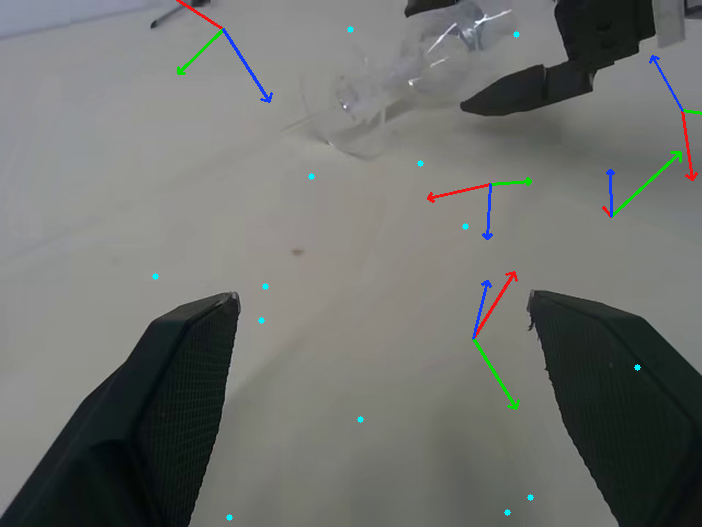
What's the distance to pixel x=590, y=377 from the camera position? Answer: Around 77 millimetres.
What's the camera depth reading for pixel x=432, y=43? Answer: That's 298 millimetres.
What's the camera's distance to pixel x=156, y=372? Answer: Pixel x=156, y=372 sits about 64 millimetres away.
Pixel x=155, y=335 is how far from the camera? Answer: Looks like 72 millimetres.
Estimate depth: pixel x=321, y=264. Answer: The depth is 203 millimetres.
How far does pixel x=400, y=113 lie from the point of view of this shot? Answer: 296 millimetres, roughly.
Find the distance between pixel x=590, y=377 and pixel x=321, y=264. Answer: About 140 millimetres.
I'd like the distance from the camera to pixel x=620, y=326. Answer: It's about 73 millimetres away.
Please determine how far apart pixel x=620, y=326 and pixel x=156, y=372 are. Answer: Around 76 millimetres, point to point.
